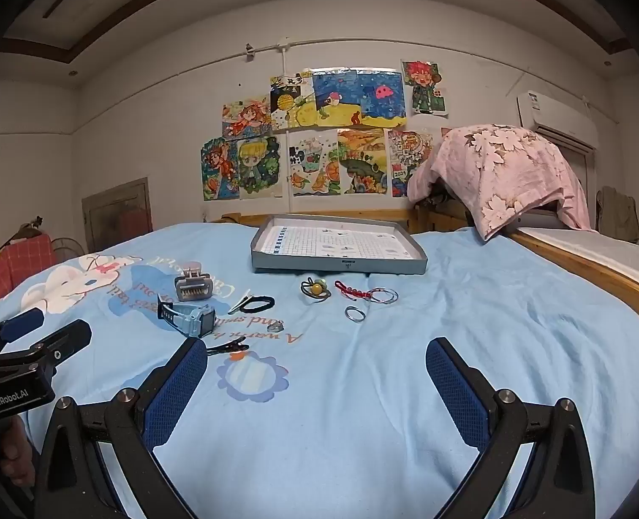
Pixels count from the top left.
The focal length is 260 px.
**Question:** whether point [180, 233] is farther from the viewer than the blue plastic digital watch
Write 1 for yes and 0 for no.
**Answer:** 1

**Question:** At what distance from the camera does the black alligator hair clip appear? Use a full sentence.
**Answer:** The estimated depth of the black alligator hair clip from the camera is 25.9 cm.

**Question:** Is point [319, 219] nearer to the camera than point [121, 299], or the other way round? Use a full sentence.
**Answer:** Of point [121, 299] and point [319, 219], the camera is closer to point [121, 299].

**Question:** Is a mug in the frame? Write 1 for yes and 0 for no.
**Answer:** 0

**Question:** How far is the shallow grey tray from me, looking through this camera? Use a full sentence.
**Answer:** The camera is separated from the shallow grey tray by 48.3 cm.

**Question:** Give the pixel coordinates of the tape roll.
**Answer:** I can't answer that: there isn't a tape roll in the photo.

